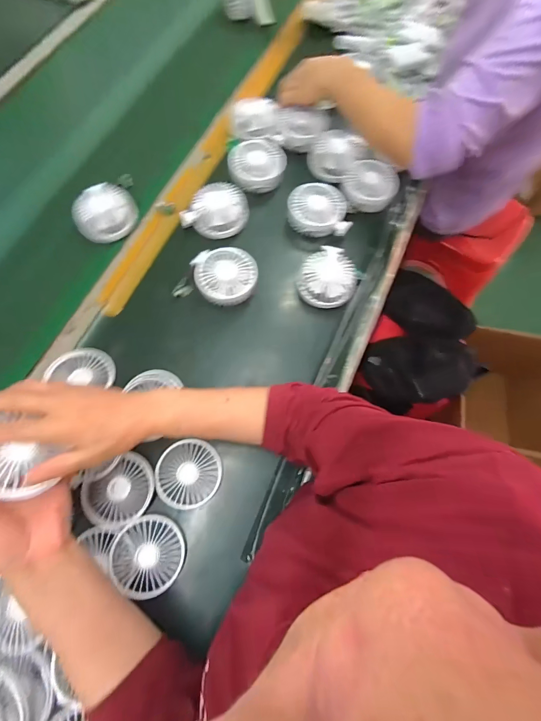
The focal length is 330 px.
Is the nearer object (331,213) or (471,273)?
(331,213)

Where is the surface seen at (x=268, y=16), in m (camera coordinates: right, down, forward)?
(-0.005, -0.797, 0.765)

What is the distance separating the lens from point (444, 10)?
743 mm

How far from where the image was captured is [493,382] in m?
1.216

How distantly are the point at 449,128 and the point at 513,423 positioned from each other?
108.4 cm

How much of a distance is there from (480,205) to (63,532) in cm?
96.7

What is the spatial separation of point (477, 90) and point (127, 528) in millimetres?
742

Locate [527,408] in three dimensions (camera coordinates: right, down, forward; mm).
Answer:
(860, 162, 1107)

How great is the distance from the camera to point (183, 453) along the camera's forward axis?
18.07 inches

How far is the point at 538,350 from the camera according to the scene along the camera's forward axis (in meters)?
1.030

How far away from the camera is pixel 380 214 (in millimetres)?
610

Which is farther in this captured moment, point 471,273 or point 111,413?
point 471,273

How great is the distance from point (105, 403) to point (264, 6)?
3.136ft

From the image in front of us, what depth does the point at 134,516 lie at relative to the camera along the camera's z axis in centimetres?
42.6

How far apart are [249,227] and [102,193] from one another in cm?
24.6

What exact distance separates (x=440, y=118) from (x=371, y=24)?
465 mm

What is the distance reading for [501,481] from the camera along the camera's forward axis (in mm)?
186

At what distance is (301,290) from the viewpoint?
53.7cm

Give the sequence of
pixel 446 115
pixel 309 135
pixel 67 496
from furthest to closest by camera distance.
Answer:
pixel 309 135
pixel 446 115
pixel 67 496

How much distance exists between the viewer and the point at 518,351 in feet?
3.611

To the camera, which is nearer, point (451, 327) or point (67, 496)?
point (67, 496)

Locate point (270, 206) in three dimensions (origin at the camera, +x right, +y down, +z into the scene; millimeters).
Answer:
(0, -279, 600)

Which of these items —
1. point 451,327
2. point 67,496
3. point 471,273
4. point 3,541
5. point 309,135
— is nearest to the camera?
point 3,541
